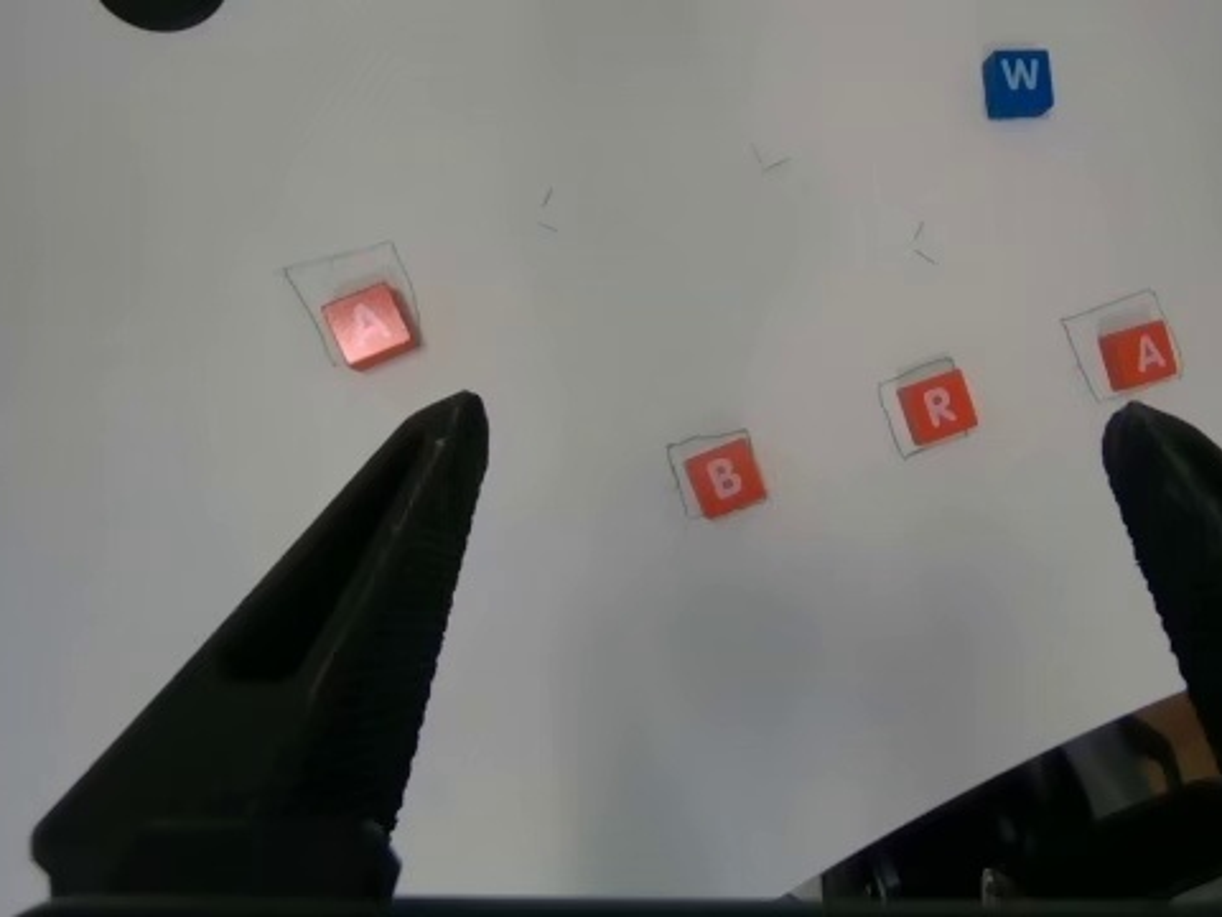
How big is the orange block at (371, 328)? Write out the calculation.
Physical size ≈ 3.2 cm
Edge pixels: (355, 294), (386, 361)
Apparent size = sqrt((386 - 355)^2 + (361 - 294)^2) = 74 px
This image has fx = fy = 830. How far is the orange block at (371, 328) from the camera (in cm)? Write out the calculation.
Distance from the camera = focal length * physical size / apparent size = 830 * 3.2 / 74 = 35.9 cm
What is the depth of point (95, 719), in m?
0.348
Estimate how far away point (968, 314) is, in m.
0.419
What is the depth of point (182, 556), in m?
0.356
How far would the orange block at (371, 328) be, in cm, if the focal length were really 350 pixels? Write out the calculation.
Distance from the camera = focal length * physical size / apparent size = 350 * 3.2 / 74 = 15.1 cm
